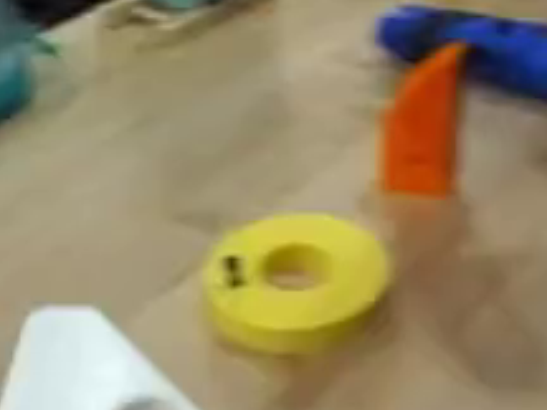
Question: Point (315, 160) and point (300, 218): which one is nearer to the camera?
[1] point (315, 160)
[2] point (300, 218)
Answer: 2

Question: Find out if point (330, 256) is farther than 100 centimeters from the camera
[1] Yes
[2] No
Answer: 2

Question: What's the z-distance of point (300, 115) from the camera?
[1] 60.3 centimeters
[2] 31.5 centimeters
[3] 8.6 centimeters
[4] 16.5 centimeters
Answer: 1

